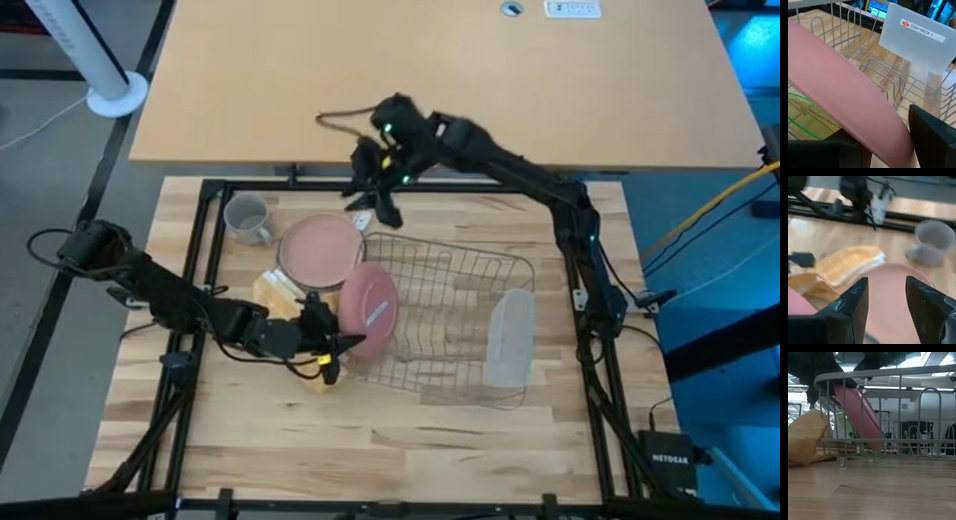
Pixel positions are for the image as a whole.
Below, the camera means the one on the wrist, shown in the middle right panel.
### Tell me the distance between the camera and the pink bowl @ (884, 288).
approx. 40.1cm

